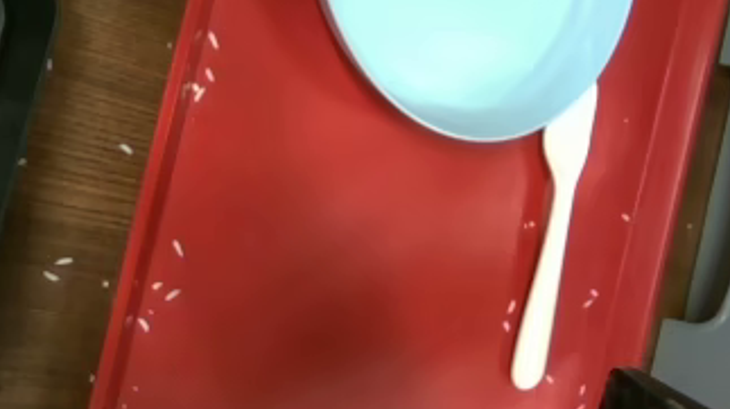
**Give the depth of point (x=238, y=276) relative to the camera. Reply in plain English.**
It's about 0.295 meters away.

**What distance is point (x=416, y=328) from the camera at? Reply in plain English.**
0.353 meters, roughly.

**How far is point (x=416, y=172) from me, looking through this camera? Reply in plain English.**
Close to 0.339 meters.

**Can you measure point (x=5, y=100) to point (x=416, y=328)? Reply in plain English.**
roughly 0.211 meters

**What's the z-distance of point (x=428, y=279) from the camera? Reply in plain English.**
That's 0.353 meters.

